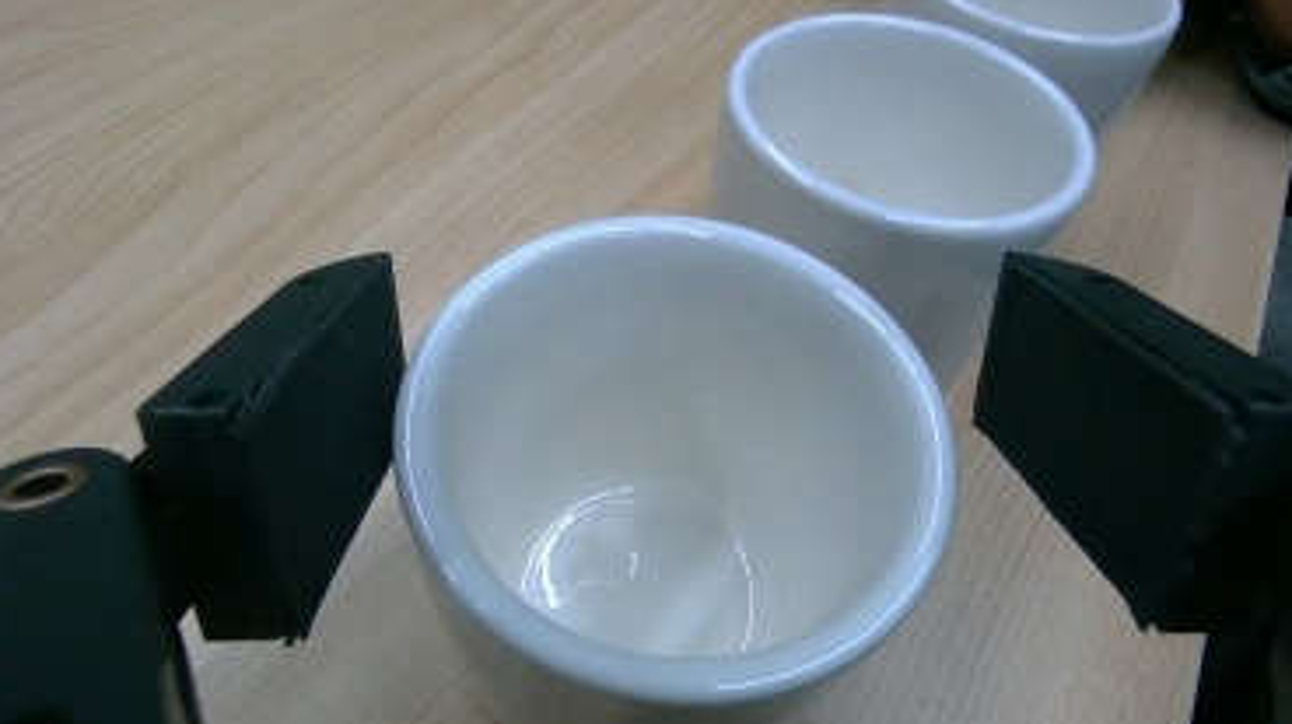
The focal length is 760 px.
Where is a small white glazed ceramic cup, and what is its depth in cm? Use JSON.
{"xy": [677, 477], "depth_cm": 14.3}
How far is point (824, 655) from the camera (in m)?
0.074
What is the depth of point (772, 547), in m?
0.134
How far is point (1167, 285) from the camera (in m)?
0.216
